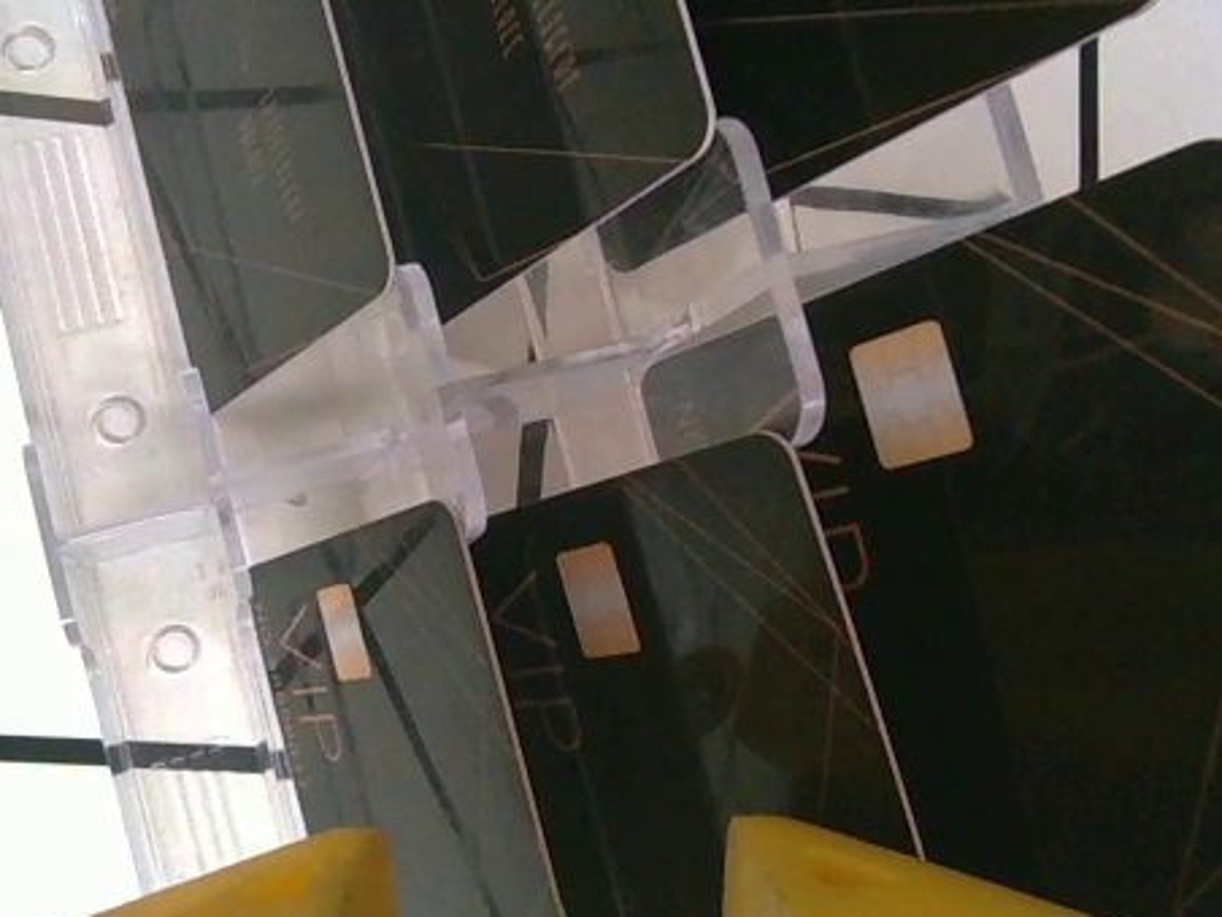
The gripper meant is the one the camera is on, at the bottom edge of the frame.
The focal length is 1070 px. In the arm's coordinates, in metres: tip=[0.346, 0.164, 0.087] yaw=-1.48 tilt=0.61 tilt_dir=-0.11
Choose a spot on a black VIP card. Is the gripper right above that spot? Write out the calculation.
Black VIP card: pixel (669, 623)
Going straight down, the gripper lands at: (543, 862)
Gap right in the image ~ 0.009 m
Gap up in the image ~ 0.022 m
Image right, in the arm's axes = (cos(yaw), sin(yaw)) = (cos(-1.48), sin(-1.48)) = (0.091, -0.996)
Image up, in the arm's axes = (-sin(yaw), cos(yaw)) = (0.996, 0.091)
Move = gap right * image right + gap up * image up = 0.009 * (0.091, -0.996) + 0.022 * (0.996, 0.091) = (0.023, -0.007) m
Target = tip + move = (0.346, 0.164) + (0.023, -0.007) = (0.369, 0.157) m
Distance to move = sqrt(0.023**2 + (-0.007)**2) = 0.024 m
Lined up (within 0.02 m)? 0.024 >= 0.02, so no
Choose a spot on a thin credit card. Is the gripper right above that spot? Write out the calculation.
Thin credit card: pixel (1112, 488)
Going straight down, the gripper lands at: (543, 862)
Gap right in the image ~ 0.038 m
Gap up in the image ~ 0.031 m
Image right, in the arm's axes = (cos(yaw), sin(yaw)) = (cos(-1.48), sin(-1.48)) = (0.091, -0.996)
Image up, in the arm's axes = (-sin(yaw), cos(yaw)) = (0.996, 0.091)
Move = gap right * image right + gap up * image up = 0.038 * (0.091, -0.996) + 0.031 * (0.996, 0.091) = (0.034, -0.035) m
Target = tip + move = (0.346, 0.164) + (0.034, -0.035) = (0.380, 0.129) m
Distance to move = sqrt(0.034**2 + (-0.035)**2) = 0.049 m
Lined up (within 0.02 m)? 0.049 >= 0.02, so no
